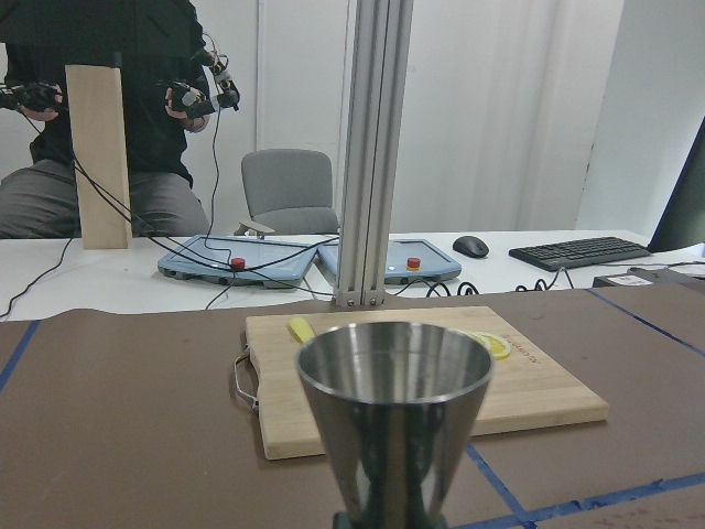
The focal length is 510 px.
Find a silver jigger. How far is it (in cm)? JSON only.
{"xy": [394, 388], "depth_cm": 15.3}
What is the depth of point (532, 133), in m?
2.565
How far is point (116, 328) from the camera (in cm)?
60.1
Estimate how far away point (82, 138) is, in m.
1.094
